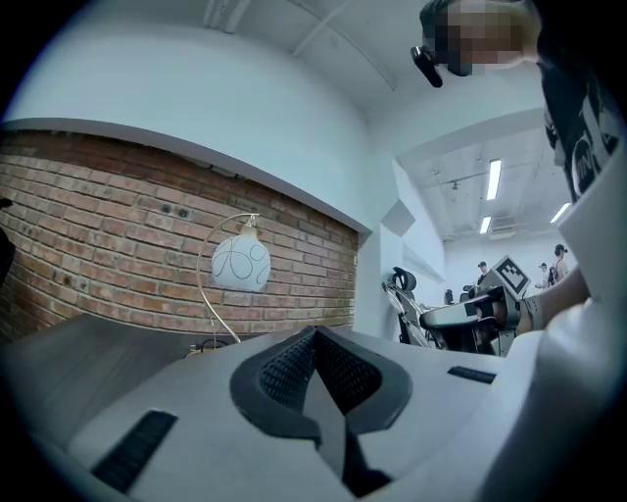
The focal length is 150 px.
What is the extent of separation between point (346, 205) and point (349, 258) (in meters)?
0.380

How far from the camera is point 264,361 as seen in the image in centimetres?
6.2

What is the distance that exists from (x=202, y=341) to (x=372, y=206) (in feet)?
4.147

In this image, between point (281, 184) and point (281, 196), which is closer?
point (281, 184)

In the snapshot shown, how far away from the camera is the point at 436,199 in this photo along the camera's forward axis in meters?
2.762

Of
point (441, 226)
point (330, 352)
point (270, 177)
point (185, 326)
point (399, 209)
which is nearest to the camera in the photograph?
point (330, 352)

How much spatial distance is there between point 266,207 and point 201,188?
0.310m

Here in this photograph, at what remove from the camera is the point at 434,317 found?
0.519ft

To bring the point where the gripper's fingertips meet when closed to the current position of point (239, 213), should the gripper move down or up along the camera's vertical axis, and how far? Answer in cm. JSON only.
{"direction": "up", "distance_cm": 22.0}

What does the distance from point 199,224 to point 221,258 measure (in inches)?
14.99

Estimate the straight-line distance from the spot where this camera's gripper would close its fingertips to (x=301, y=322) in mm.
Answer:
704

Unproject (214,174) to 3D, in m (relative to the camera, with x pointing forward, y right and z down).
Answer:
(0.538, -0.450, -0.342)

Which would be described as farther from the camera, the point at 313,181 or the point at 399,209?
the point at 399,209

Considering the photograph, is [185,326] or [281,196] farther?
[281,196]

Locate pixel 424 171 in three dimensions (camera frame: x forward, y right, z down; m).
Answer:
(2.145, 2.004, -1.461)

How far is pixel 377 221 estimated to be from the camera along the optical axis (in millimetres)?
1020

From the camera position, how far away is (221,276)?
25.8 centimetres

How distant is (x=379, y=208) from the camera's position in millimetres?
1026

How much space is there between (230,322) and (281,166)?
2.330 feet

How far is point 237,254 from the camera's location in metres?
0.267

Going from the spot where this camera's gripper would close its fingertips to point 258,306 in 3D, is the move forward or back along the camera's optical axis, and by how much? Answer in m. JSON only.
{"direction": "forward", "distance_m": 0.494}

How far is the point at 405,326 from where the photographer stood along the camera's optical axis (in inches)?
27.32

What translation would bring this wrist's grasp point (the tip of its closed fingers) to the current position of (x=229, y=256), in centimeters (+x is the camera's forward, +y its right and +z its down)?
(15.2, -17.3, -4.2)

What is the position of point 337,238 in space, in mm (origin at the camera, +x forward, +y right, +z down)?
(989, 151, -81)

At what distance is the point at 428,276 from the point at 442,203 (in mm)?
1810

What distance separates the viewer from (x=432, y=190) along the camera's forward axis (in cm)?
255.4

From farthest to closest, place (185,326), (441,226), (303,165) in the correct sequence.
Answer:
(441,226), (303,165), (185,326)
